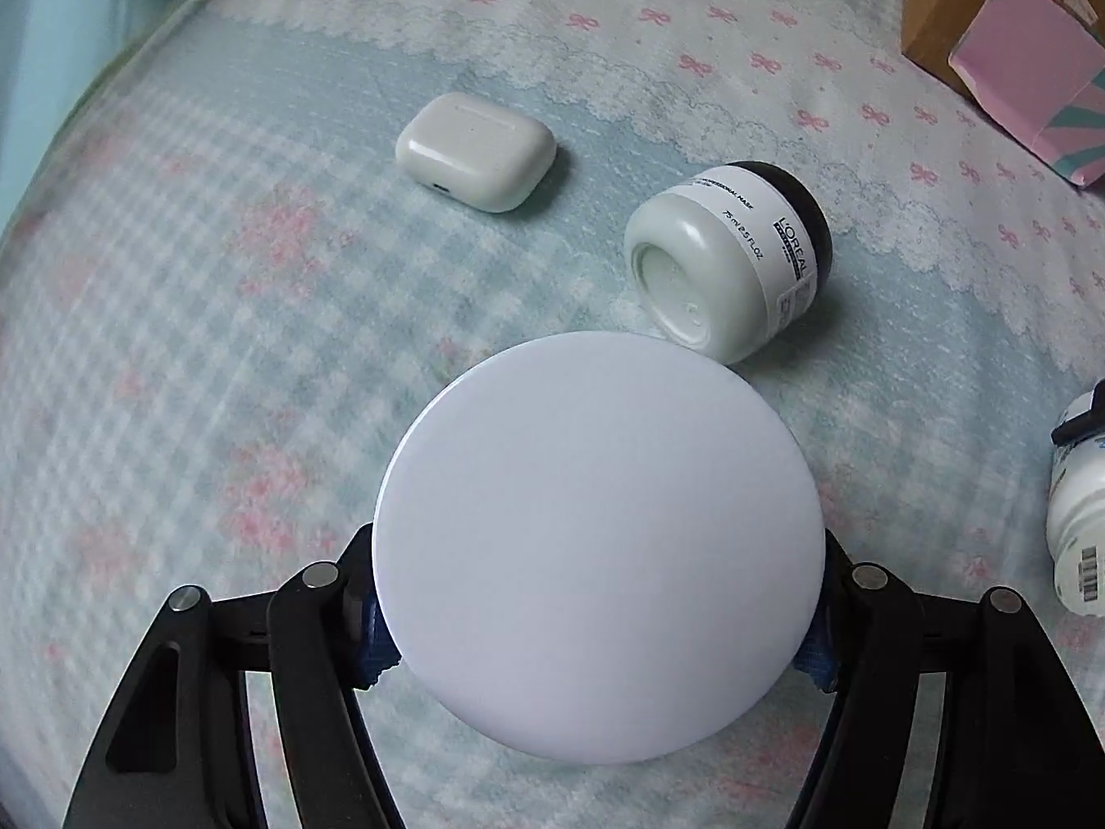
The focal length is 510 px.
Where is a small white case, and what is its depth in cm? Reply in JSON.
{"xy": [466, 146], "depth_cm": 16.9}
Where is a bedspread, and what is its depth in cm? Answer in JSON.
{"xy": [225, 305], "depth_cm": 16.2}
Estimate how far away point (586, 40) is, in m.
0.21
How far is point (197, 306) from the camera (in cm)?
16.1
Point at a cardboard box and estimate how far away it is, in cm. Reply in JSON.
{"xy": [972, 16], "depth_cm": 17.4}
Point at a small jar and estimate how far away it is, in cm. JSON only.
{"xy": [730, 254], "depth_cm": 12.6}
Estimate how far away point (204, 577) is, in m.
0.13
